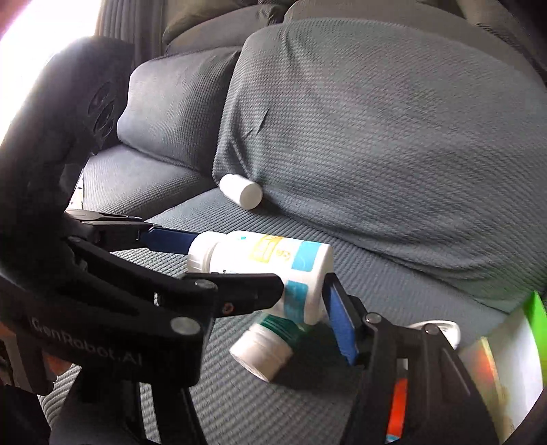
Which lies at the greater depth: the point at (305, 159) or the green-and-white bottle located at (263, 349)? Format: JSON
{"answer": "point at (305, 159)"}
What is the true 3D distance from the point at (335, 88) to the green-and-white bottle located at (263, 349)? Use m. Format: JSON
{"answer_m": 0.280}
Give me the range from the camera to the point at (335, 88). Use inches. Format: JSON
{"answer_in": 8.3}
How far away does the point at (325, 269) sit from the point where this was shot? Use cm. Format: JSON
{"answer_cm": 10.2}
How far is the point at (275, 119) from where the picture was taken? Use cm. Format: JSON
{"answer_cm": 27.6}
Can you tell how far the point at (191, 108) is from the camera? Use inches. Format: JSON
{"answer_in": 14.7}
